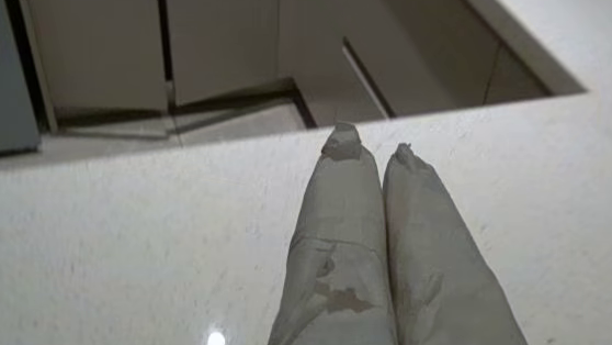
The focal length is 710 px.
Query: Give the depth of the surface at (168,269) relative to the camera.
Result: 53.3 centimeters
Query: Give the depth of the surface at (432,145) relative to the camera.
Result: 66.7 centimeters
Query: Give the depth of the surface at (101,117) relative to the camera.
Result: 190.6 centimeters
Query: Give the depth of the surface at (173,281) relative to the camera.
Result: 52.3 centimeters
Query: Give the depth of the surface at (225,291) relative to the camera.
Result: 51.8 centimeters
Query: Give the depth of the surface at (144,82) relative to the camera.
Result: 186.6 centimeters
